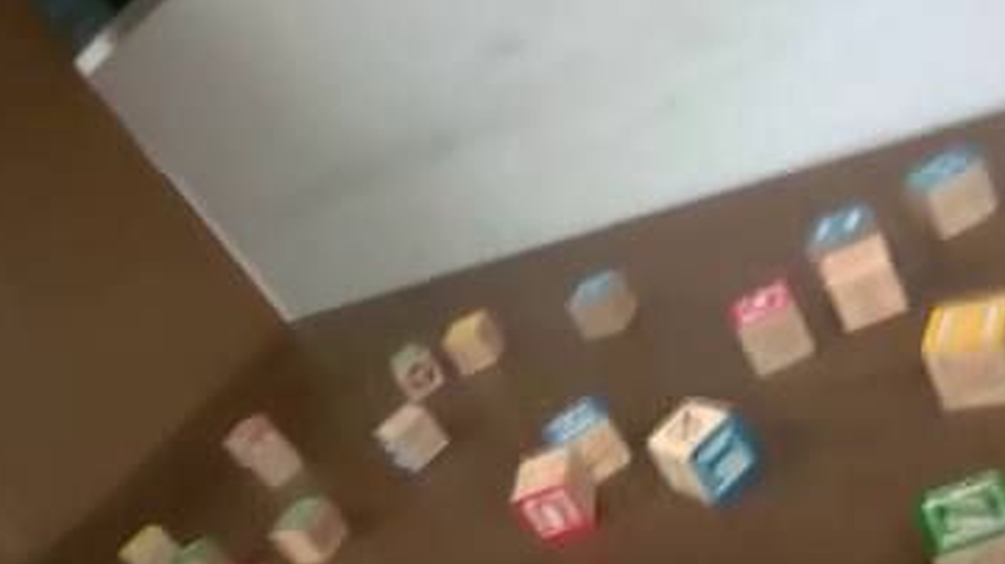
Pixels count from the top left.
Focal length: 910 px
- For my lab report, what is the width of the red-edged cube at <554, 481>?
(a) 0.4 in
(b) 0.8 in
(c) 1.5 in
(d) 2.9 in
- c
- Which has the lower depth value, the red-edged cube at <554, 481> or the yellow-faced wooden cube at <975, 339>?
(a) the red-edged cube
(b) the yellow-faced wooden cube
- b
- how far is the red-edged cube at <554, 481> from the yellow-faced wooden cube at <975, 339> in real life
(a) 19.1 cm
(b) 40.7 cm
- a
